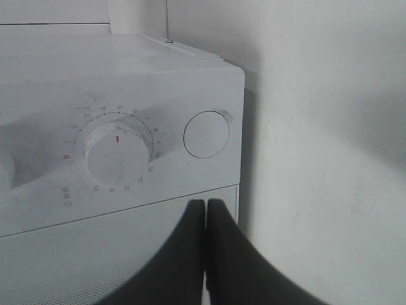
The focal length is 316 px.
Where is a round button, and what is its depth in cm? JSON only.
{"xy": [206, 134], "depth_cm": 22.4}
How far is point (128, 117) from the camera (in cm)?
19.9
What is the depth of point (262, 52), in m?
0.227
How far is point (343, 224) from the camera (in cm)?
17.3
